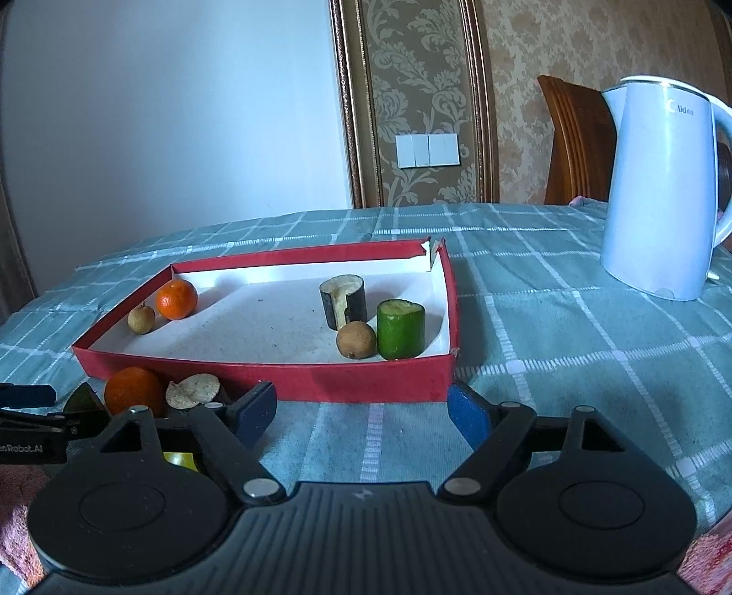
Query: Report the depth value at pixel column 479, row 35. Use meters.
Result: Somewhere near 0.704 m.
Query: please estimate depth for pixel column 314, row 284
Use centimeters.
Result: The depth is 35.1 cm.
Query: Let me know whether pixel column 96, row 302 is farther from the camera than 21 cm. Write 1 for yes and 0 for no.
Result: 1
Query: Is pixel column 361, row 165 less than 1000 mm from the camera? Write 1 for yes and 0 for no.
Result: 1
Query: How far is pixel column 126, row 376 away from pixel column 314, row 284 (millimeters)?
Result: roughly 210 mm
